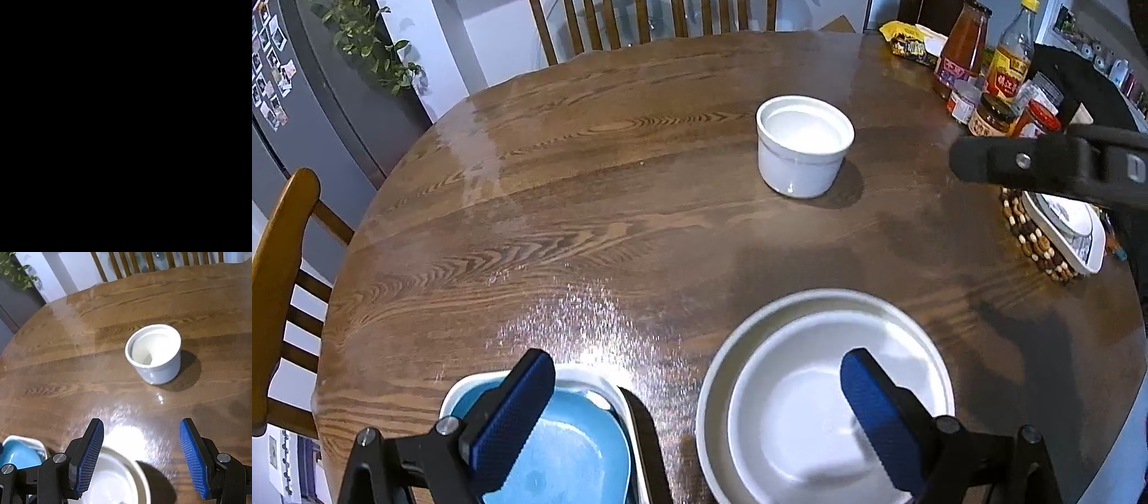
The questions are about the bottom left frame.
How far from the camera would you say the small white bowl near column 154, row 355 is?

301 mm

Could you tell me the width of the small white bowl near column 154, row 355?

81 mm

